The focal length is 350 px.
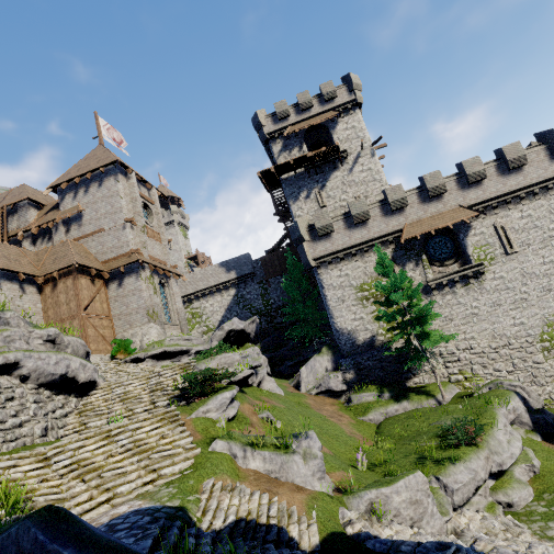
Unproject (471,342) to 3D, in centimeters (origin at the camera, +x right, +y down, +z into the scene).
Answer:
(1394, 471, 2434)

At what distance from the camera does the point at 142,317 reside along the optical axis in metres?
27.4

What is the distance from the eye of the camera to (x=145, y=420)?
1257 cm

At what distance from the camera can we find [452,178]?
26.6m

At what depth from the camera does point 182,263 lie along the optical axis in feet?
236

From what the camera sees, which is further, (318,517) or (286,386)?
(286,386)

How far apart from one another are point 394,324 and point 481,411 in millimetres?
9664

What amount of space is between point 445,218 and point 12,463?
2716cm

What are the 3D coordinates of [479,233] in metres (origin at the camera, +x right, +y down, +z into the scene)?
(15.35, -3.31, 25.81)

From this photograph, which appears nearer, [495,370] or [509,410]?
[509,410]

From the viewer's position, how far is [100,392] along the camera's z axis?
1682cm

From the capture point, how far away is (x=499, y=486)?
14.0 m

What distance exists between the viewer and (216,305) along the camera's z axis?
43.9 meters

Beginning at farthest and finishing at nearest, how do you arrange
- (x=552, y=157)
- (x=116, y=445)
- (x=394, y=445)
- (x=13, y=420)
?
1. (x=552, y=157)
2. (x=394, y=445)
3. (x=13, y=420)
4. (x=116, y=445)

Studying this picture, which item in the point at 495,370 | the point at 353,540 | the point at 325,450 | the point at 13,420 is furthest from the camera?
the point at 495,370

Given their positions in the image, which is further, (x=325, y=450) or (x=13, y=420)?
(x=325, y=450)

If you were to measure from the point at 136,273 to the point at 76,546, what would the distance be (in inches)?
1016

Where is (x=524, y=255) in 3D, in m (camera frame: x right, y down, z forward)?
(18.14, -1.60, 24.78)

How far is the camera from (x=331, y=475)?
12428mm

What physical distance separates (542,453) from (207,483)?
633 inches

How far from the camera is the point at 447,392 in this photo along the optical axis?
2208 centimetres

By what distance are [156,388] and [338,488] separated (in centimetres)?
899

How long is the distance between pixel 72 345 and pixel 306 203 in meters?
24.6
